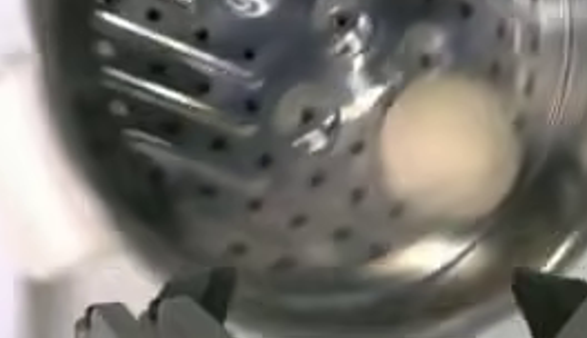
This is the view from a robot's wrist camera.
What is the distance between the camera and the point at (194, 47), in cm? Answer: 36.8 cm from the camera.
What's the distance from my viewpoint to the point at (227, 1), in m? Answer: The point at (227, 1) sits about 0.368 m away.
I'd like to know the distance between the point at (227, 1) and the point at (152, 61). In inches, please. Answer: Somewhere around 1.9 in.
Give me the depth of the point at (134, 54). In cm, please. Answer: Somewhere near 36.1 cm.
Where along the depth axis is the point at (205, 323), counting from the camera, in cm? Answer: The depth is 17.3 cm.
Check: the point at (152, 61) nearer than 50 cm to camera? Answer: Yes.
